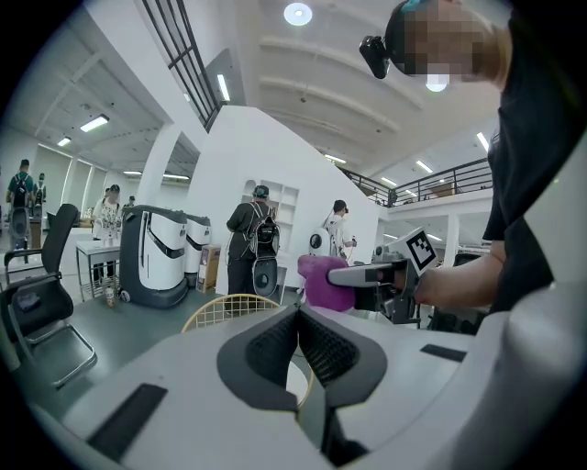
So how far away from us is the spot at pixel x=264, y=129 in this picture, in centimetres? Around 234.0 centimetres.
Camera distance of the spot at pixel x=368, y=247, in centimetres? 277.1 centimetres or so.
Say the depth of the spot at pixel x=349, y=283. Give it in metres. About 0.206 metres from the camera.
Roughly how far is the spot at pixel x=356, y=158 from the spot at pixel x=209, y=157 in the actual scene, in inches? About 243.6 inches apart.
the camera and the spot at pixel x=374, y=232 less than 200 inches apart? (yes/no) Yes
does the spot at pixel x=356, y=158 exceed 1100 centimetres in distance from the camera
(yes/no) No
